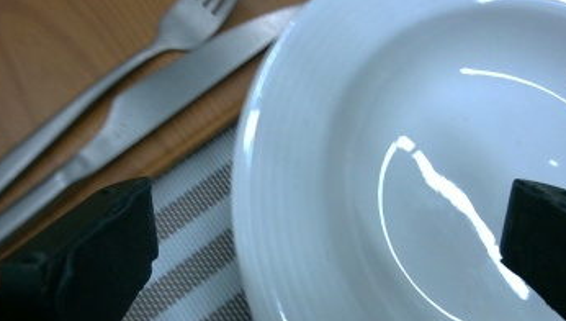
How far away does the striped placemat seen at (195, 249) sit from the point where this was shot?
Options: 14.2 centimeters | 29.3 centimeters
14.2 centimeters
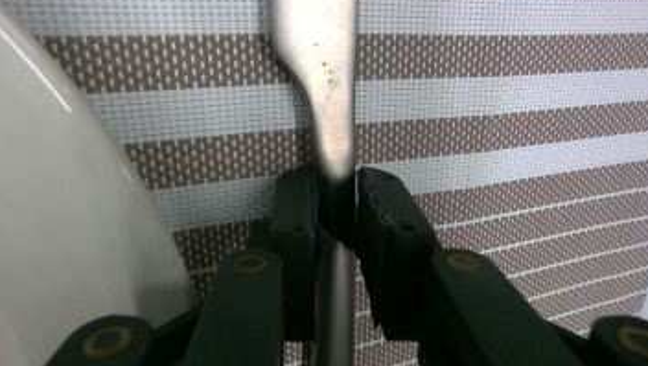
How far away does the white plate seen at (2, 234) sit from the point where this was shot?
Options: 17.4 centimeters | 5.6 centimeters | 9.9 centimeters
5.6 centimeters
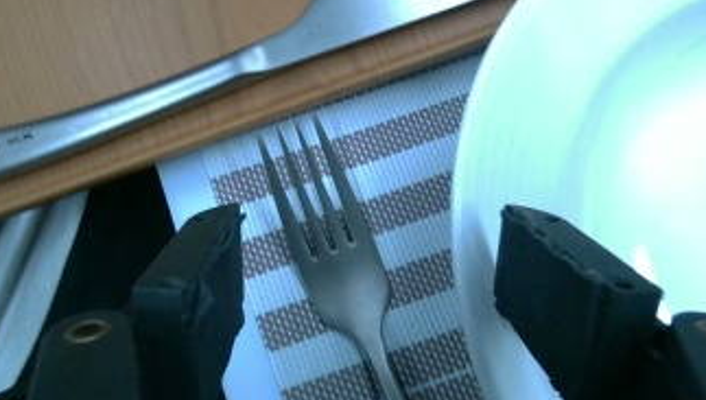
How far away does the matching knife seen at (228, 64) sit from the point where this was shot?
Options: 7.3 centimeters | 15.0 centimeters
15.0 centimeters
